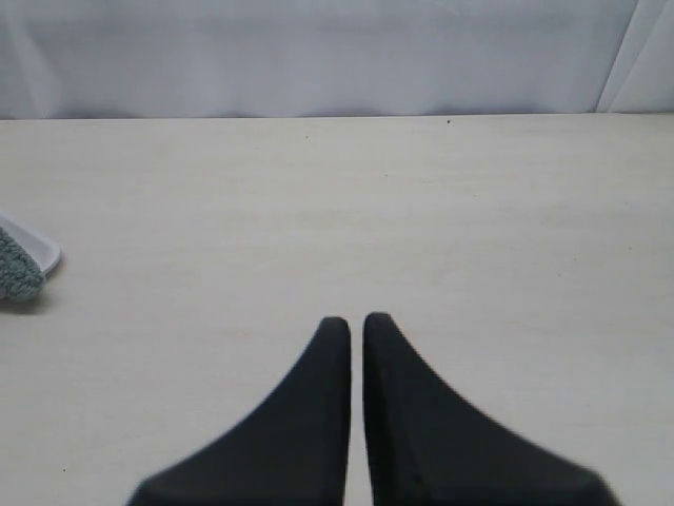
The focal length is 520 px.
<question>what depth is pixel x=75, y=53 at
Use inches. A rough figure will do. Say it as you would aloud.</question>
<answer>twenty-six inches</answer>
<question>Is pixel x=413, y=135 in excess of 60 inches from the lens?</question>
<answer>no</answer>
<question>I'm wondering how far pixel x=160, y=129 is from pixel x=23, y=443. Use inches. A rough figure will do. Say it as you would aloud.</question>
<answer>eighteen inches</answer>
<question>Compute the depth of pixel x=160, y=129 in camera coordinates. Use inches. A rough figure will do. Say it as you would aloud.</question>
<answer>twenty-six inches</answer>
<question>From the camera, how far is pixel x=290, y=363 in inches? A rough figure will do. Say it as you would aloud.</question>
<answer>fourteen inches</answer>
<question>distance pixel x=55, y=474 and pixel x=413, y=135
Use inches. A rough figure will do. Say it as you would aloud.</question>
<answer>twenty inches</answer>
